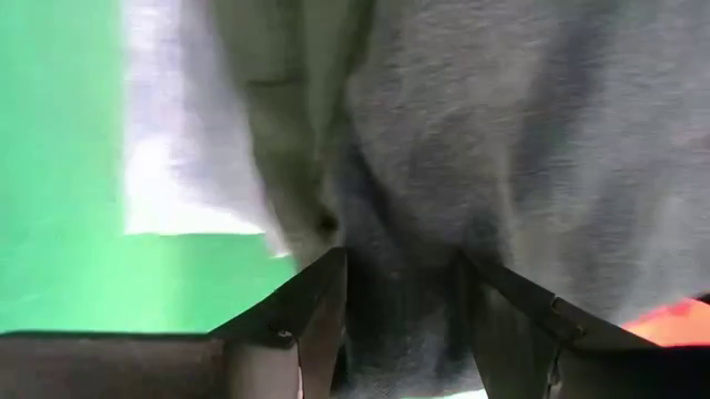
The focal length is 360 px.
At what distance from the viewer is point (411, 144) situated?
102 millimetres

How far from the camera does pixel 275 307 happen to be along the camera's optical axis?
0.068 m

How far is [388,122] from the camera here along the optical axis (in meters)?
0.101

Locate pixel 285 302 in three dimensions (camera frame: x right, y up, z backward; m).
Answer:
(-0.014, -0.020, -0.071)

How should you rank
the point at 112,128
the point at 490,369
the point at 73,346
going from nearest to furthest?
the point at 73,346 < the point at 490,369 < the point at 112,128

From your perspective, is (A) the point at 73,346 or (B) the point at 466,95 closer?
(A) the point at 73,346

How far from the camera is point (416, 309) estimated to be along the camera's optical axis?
104mm

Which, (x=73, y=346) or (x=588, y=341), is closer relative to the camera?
(x=73, y=346)

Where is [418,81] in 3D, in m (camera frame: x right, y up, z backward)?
(0.017, 0.034, -0.100)

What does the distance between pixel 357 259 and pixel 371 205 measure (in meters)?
0.016

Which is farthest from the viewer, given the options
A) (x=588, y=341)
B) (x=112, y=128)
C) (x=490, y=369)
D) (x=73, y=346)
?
(x=112, y=128)

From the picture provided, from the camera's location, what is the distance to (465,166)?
10.4cm

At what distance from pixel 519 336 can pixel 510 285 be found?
0.013 m

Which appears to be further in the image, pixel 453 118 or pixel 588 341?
pixel 453 118

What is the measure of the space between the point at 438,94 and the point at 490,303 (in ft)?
0.188

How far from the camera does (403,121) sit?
101 mm

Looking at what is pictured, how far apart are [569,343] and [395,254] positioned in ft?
0.175

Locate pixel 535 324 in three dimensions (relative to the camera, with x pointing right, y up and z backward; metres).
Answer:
(0.031, -0.021, -0.063)

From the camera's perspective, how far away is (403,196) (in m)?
0.103

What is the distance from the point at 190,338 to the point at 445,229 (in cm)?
8.0

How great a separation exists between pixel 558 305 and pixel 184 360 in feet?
0.215

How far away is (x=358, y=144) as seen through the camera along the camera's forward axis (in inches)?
4.02

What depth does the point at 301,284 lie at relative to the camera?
3.13 inches
